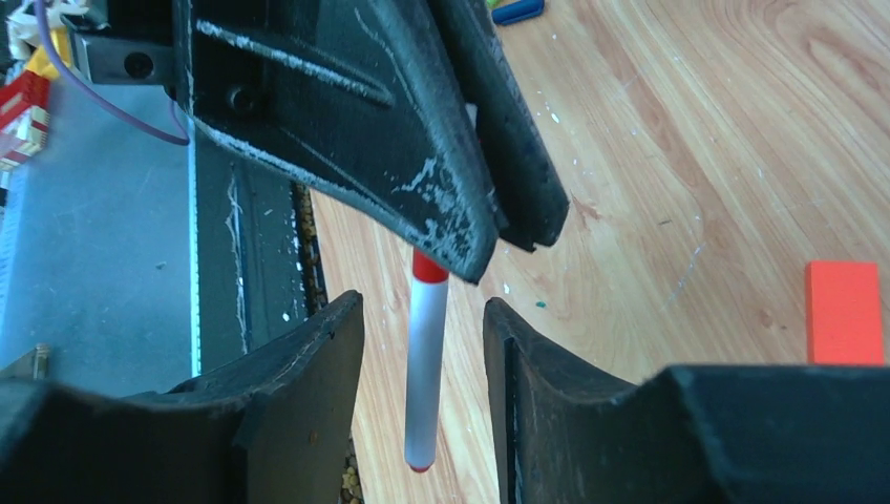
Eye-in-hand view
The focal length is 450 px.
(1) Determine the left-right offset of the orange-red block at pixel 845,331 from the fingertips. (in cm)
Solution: right: 19.3
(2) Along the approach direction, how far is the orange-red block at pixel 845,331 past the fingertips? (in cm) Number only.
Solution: 2.2
